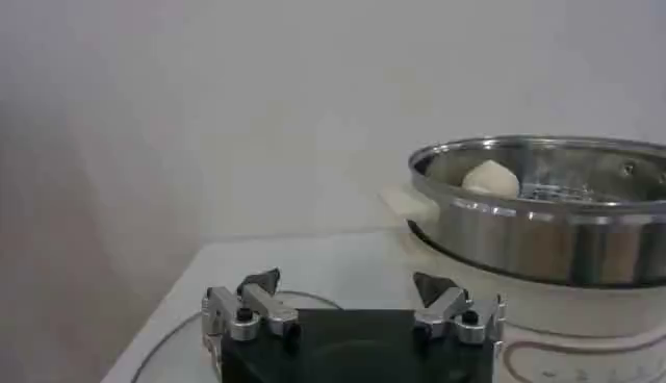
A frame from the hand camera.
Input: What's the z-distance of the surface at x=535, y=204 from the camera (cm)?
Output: 27.3 centimetres
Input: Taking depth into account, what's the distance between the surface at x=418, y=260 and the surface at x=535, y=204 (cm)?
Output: 14.2 centimetres
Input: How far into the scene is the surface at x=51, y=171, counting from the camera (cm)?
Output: 73.2 centimetres
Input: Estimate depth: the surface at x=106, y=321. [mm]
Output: 868 millimetres
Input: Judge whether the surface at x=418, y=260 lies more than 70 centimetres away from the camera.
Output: No
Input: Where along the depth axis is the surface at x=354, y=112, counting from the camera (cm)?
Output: 66.8 centimetres
